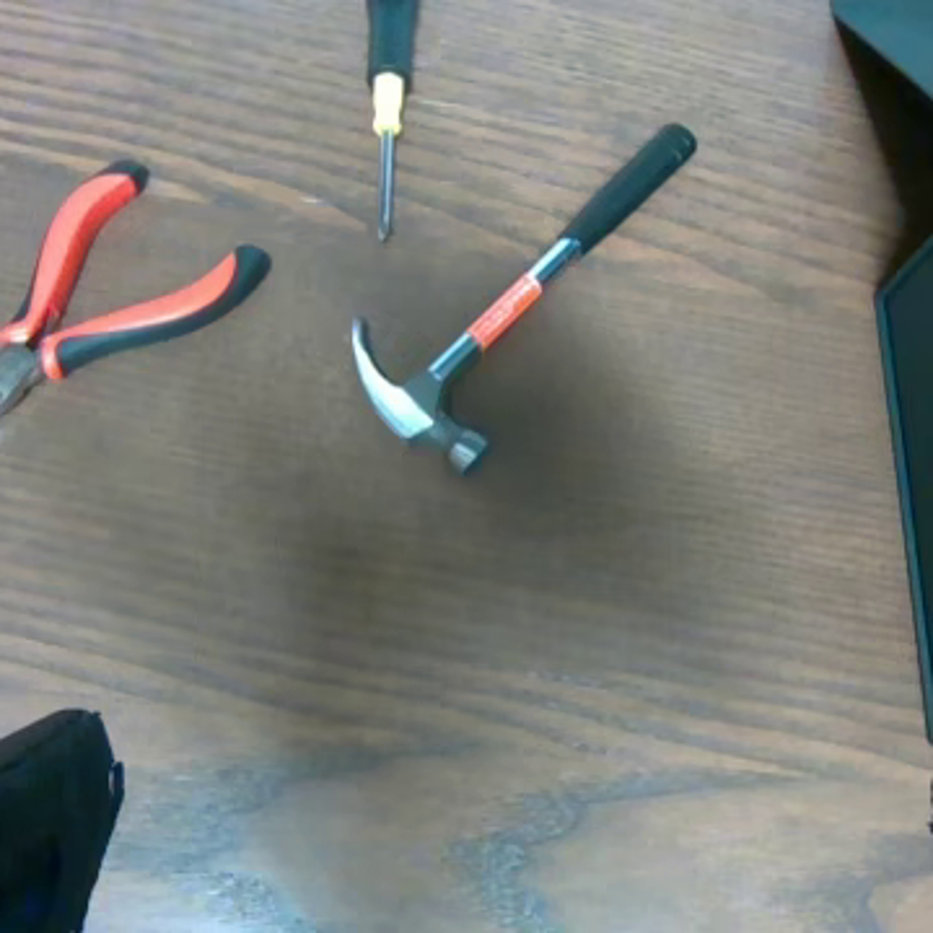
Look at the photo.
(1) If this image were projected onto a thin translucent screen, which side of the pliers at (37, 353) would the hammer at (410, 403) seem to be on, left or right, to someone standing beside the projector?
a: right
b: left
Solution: a
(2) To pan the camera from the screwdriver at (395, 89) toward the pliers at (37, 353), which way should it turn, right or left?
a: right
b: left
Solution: b
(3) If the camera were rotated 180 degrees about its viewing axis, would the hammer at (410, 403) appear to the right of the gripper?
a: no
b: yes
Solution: b
